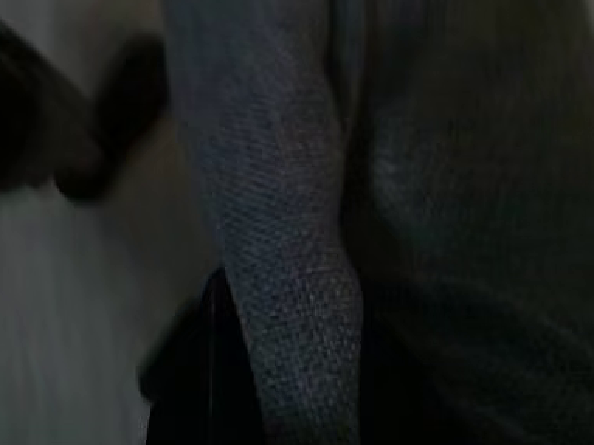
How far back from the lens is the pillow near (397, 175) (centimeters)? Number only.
11.5
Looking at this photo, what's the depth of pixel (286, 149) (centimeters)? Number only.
8.6
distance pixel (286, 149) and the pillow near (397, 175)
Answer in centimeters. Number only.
3.5
